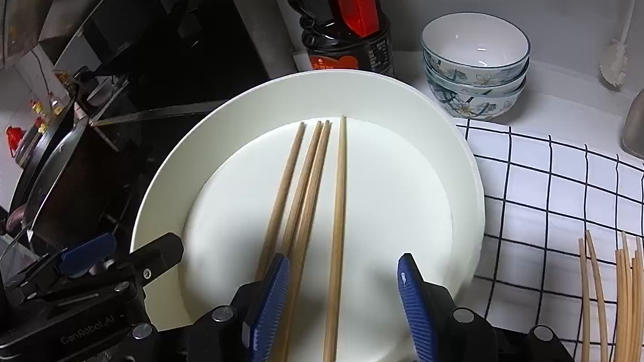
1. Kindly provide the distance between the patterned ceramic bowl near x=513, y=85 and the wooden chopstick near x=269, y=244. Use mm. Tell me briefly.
Straight line: 272 millimeters.
